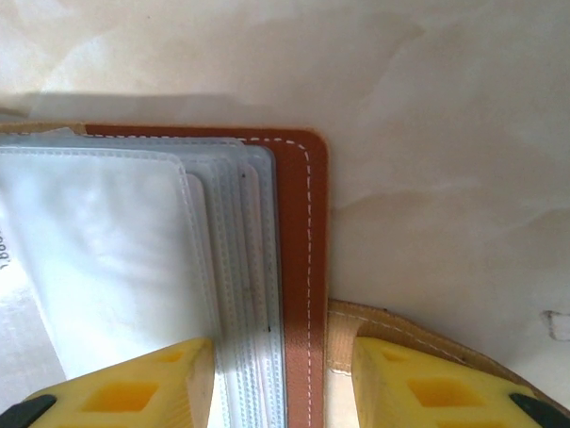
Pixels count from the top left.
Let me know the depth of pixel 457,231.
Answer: It's 7.5 cm away.
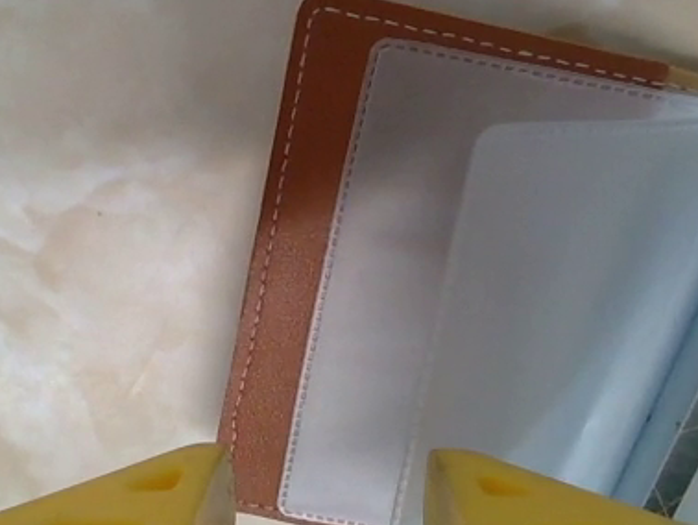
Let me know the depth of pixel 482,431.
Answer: It's 14.3 cm away.
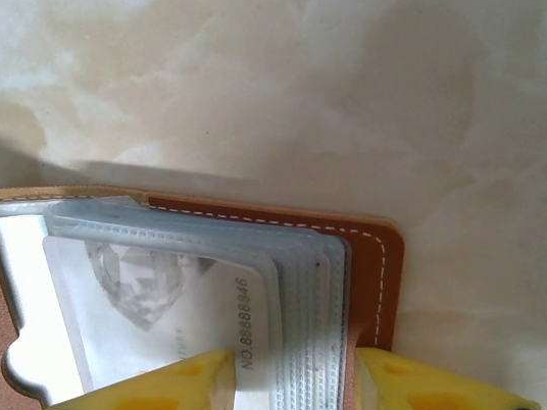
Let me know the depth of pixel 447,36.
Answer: It's 6.5 cm away.
